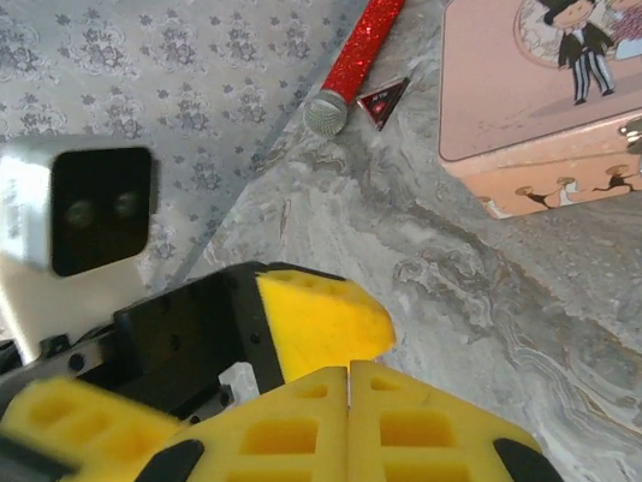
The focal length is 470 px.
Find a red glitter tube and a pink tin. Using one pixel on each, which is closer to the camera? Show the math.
Red glitter tube: at (345, 78), depth: about 54.8 cm
Pink tin: at (599, 36), depth: about 29.2 cm
Comparison: 29.2 < 54.8
Closer to the camera: pink tin
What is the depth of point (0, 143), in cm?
50.5
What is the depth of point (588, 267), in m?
0.31
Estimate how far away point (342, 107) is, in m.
0.54
